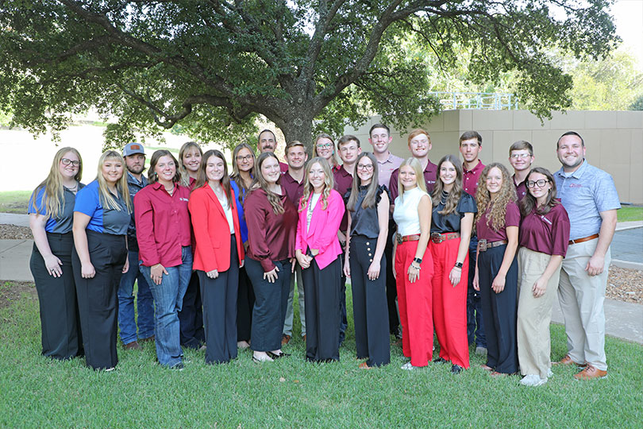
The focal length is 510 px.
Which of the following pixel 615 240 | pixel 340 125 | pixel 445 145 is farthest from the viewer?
pixel 445 145

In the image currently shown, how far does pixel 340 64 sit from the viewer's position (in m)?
12.9

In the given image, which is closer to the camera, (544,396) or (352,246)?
(544,396)

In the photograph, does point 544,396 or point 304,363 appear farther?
point 304,363

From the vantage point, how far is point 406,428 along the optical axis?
147 inches

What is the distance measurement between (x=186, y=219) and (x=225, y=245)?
45cm

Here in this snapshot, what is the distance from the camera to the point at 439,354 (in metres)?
5.29

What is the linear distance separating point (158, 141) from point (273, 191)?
1393 cm

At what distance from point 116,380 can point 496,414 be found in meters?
3.19

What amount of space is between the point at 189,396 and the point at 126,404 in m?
0.48

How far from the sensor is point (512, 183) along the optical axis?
15.5ft

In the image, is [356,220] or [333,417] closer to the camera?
[333,417]

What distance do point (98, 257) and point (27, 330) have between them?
1.97m

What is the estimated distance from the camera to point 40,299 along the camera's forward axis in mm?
4930

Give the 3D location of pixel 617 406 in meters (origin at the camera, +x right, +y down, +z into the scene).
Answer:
(2.32, 1.50, 4.04)

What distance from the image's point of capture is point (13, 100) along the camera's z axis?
44.3 feet

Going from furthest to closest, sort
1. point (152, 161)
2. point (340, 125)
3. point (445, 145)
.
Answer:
point (445, 145), point (340, 125), point (152, 161)

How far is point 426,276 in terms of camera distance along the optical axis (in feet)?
16.1

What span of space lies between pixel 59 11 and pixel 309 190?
9.01 m

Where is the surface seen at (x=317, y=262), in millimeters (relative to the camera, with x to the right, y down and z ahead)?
(-35, 465, 4984)

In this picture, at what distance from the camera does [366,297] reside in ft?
16.5

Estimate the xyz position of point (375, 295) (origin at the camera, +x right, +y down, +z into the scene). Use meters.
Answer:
(0.52, 0.78, 5.00)

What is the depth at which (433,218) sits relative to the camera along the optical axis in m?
4.87
